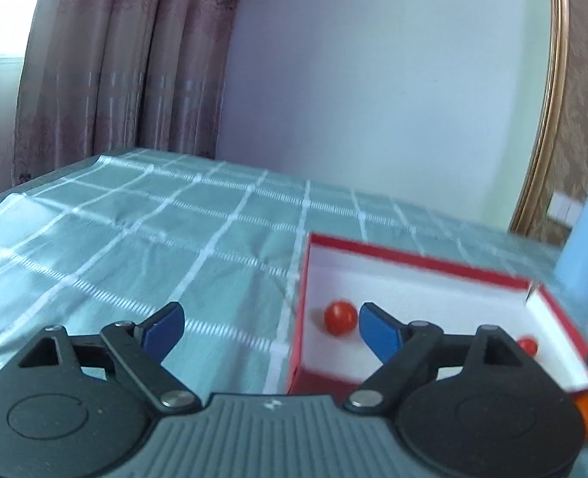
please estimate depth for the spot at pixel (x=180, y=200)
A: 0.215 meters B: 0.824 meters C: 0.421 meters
C

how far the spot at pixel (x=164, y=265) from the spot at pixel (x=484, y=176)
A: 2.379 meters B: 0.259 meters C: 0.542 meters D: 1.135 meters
D

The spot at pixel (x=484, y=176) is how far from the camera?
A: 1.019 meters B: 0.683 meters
A

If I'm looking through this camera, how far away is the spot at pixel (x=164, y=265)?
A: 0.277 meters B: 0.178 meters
A

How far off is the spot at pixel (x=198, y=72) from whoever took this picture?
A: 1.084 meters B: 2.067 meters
A

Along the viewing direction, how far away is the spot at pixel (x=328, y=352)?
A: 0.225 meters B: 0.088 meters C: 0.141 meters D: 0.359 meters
A

